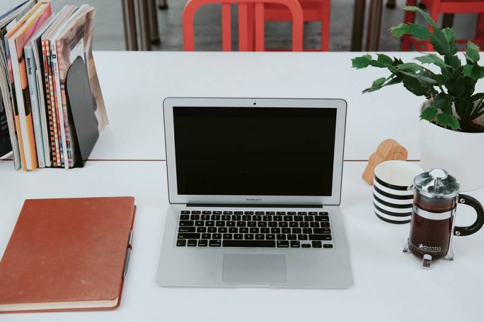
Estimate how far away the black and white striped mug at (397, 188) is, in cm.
105.5
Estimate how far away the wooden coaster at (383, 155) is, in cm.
116.7
